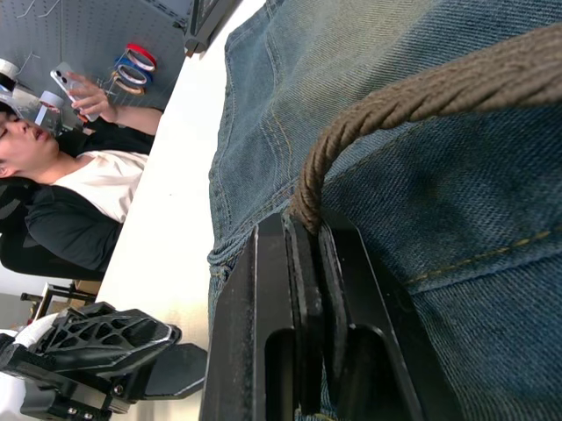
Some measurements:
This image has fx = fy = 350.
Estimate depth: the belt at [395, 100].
The camera sees the belt at [395, 100] at a depth of 6.4 cm.
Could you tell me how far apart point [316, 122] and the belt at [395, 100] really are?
In the real scene, point [316, 122] and the belt at [395, 100] are separated by 8.1 cm, point to point.
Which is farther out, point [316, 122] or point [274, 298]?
Comparing point [274, 298] and point [316, 122], the more distant object is point [316, 122].
